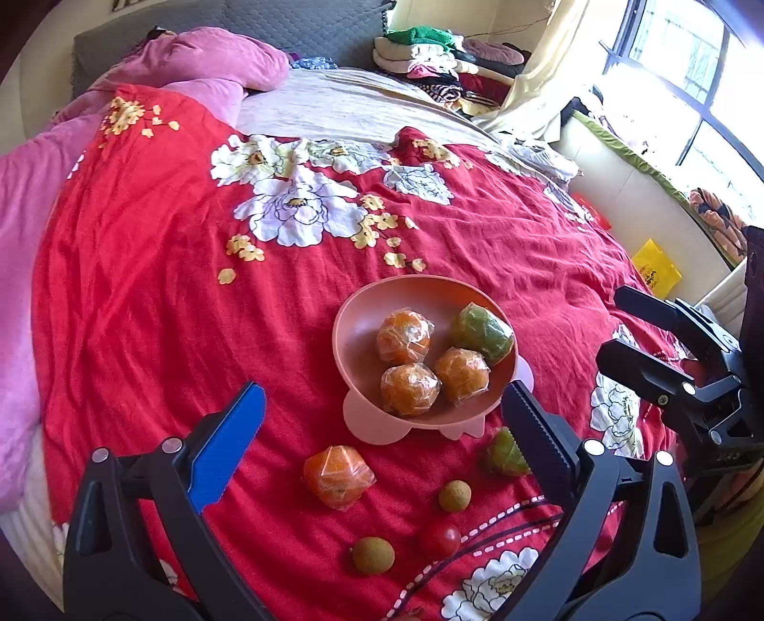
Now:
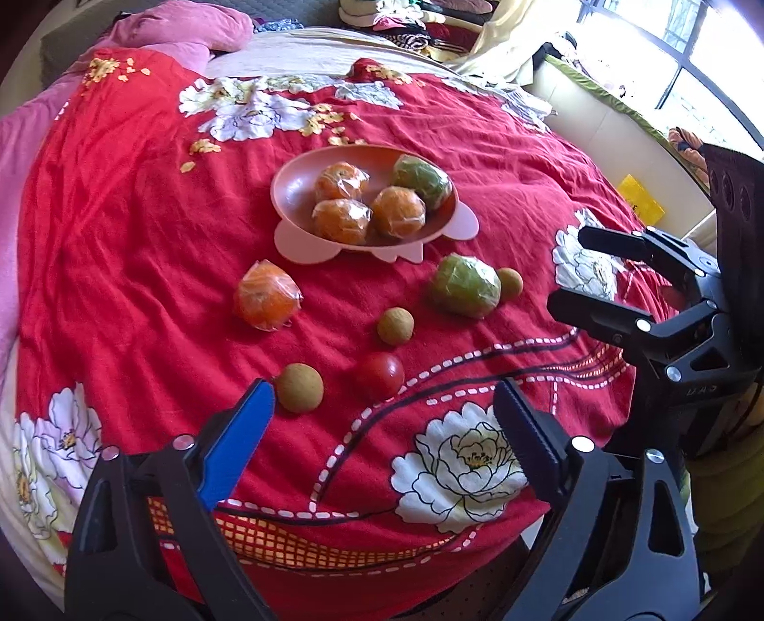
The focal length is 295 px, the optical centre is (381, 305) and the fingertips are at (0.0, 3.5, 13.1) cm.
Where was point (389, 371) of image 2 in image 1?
[448, 538]
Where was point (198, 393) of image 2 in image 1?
[281, 563]
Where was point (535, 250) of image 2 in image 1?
[578, 397]
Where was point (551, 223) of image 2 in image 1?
[594, 362]
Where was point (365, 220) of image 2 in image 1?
[434, 394]
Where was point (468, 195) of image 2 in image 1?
[523, 339]
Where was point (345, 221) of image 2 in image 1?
[417, 402]
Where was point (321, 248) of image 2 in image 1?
[392, 427]
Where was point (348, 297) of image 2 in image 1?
[413, 469]
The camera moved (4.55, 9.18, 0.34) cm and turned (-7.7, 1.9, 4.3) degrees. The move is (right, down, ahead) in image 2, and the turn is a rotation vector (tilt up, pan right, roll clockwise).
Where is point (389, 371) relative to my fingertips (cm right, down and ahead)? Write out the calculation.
Match in image 1: (448, 538)
Lens distortion: too large to triangulate
Estimated depth ≈ 15.6 cm
Right of the camera = (x - centre x) × depth / focal length = (389 - 381) × 15.6 / 295 = 0.4 cm
Down from the camera = (y - centre y) × depth / focal length = (371 - 305) × 15.6 / 295 = 3.5 cm
From the fingertips = (right, down, depth) - fingertips = (0.4, 3.5, 15.6) - (0.0, 3.5, 13.1) = (0.4, 0.0, 2.5) cm
Between the fingers? no
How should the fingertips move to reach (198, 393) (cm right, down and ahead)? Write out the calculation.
Match in image 1: (281, 563)
Lens distortion: too large to triangulate
Estimated depth ≈ 13.2 cm
Right of the camera ≈ -9.9 cm
Down from the camera ≈ 4.8 cm
From the fingertips = (right, down, depth) - fingertips = (-9.9, 4.8, 13.2) - (0.0, 3.5, 13.1) = (-9.9, 1.3, 0.1) cm
Between the fingers? no
